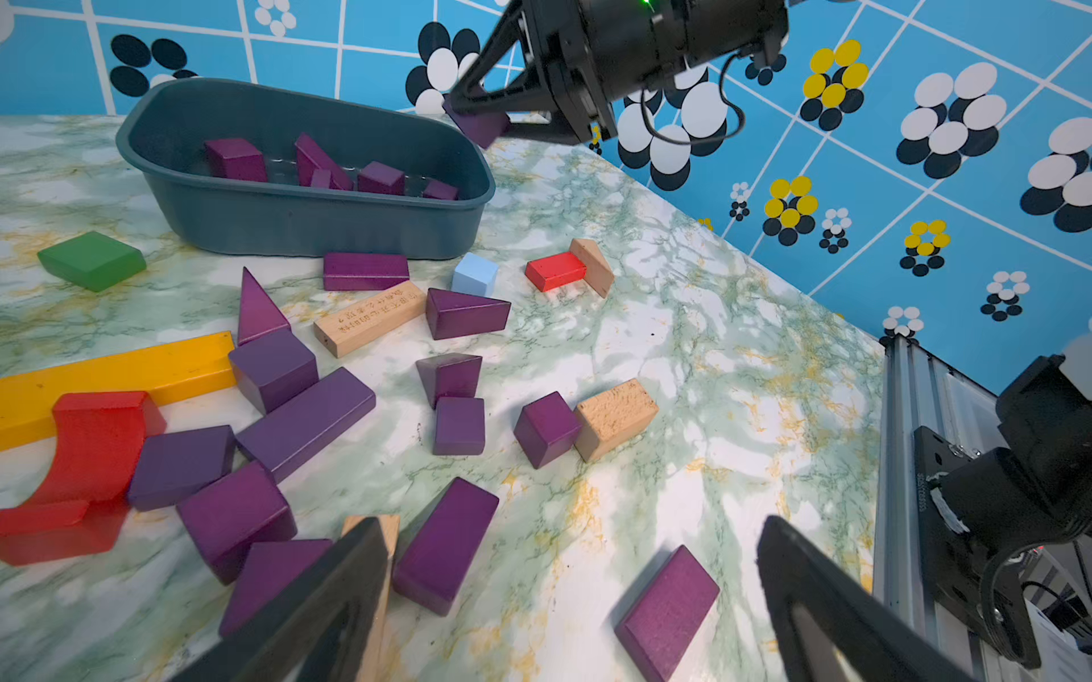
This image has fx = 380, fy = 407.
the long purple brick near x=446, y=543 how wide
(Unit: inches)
About 1.1 in

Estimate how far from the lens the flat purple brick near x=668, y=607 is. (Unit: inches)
About 8.0 in

